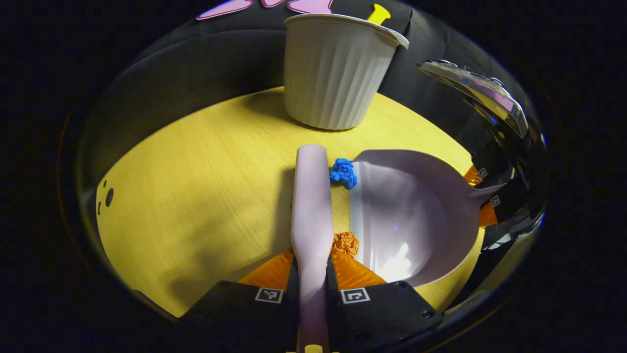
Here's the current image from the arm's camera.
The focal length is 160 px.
[request] Need depth of the point at <305, 188> from the camera. I need it in m. Number only.
[reply] 0.136
[request] what depth is the orange paper wad at
I need it in m. Number only. If something is missing from the image, reply "absent".
[reply] 0.144
[request] Where in the image can you see the white ribbed garbage bin? If something is missing from the image, reply "absent".
[reply] <338, 73>
